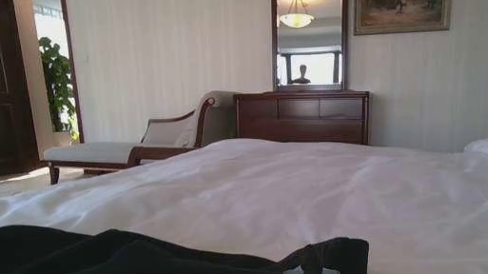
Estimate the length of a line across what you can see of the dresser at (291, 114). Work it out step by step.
Actual size: about 112.1 cm
Opposite edges: (237, 113), (367, 117)
Size in the image = sqrt((367 - 237)^2 + (117 - 113)^2) = 130 px
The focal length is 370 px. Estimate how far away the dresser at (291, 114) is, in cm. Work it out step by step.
Depth = focal length * actual size / size in the image = 370 * 112.1 / 130 = 319.1 cm
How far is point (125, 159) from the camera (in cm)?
328.8
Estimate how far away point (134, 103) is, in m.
4.057
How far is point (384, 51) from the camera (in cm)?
329.6
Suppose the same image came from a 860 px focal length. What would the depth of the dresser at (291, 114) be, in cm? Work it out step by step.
Depth = focal length * actual size / size in the image = 860 * 112.1 / 130 = 741.6 cm
